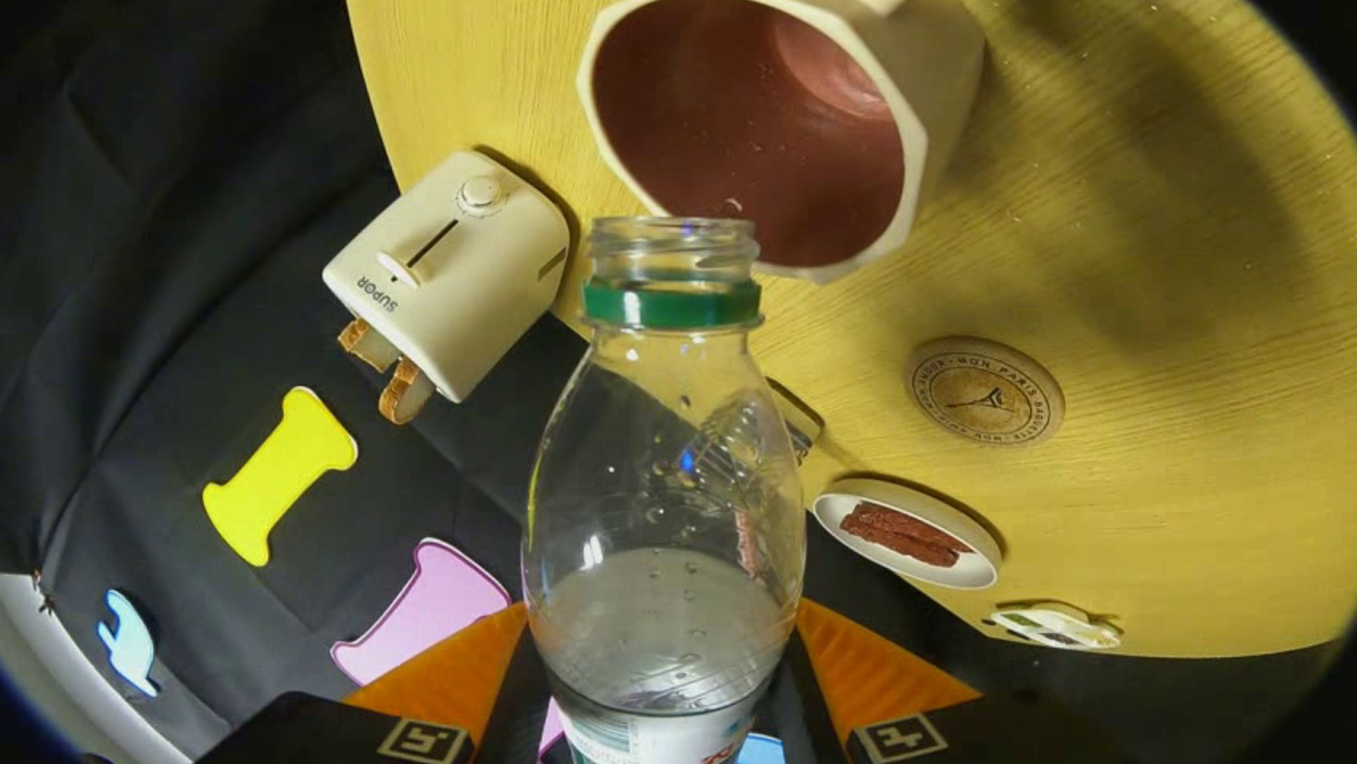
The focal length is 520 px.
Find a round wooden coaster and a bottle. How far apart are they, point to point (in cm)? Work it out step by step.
Round wooden coaster: pixel (984, 389), depth: about 25.5 cm
Bottle: pixel (665, 496), depth: about 8.9 cm
Offset in the image plane: about 18.0 cm
Depth offset = 25.5 - 8.9 = 16.6 cm
Straight-line distance = sqrt(offset in the image plane^2 + depth offset^2) = sqrt(18.0^2 + 16.6^2) = 24.5 cm
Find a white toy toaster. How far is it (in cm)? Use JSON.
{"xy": [445, 278], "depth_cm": 31.1}
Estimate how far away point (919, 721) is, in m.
0.068
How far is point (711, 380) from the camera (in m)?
0.091
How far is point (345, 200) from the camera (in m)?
0.745
